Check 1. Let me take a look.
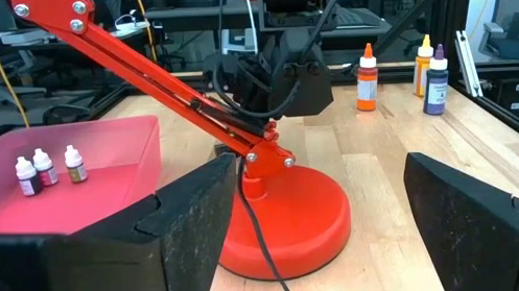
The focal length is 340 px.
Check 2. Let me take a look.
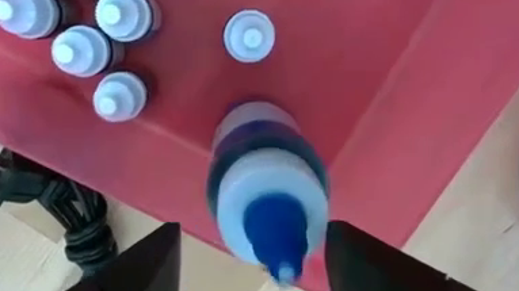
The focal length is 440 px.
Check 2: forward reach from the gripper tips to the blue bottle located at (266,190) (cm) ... 0.7
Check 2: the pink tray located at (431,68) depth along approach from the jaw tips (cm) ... 9.5
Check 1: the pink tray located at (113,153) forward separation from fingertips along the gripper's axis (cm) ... 31.8
